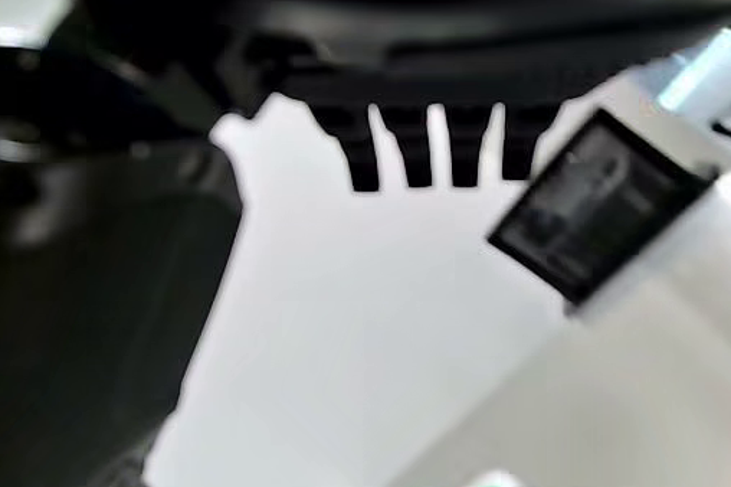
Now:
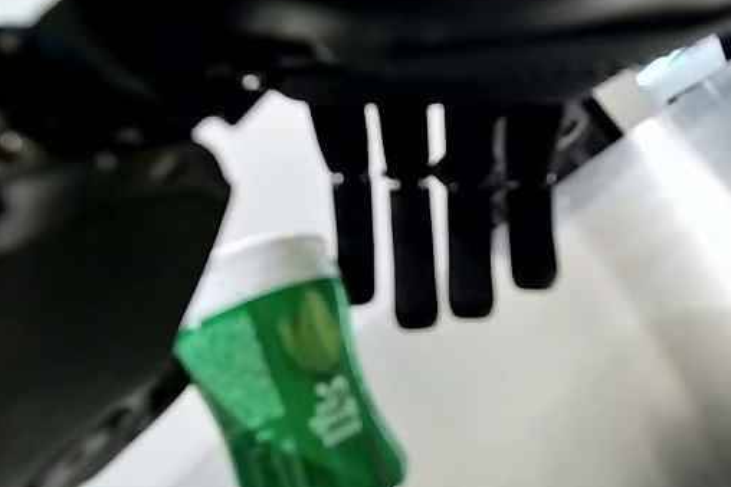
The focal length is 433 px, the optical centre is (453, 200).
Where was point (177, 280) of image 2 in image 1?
on the gripper
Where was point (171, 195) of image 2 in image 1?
on the gripper
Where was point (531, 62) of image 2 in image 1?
on the gripper
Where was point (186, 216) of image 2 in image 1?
on the gripper
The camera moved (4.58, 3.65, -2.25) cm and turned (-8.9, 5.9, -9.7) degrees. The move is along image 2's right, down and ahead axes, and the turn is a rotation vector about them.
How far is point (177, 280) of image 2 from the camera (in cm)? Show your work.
In image 1: it moves with the camera, so can't triangulate
Depth by eye ≈ 6.4 cm
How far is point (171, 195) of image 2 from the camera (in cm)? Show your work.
In image 1: it moves with the camera, so can't triangulate
Depth by eye ≈ 5.9 cm
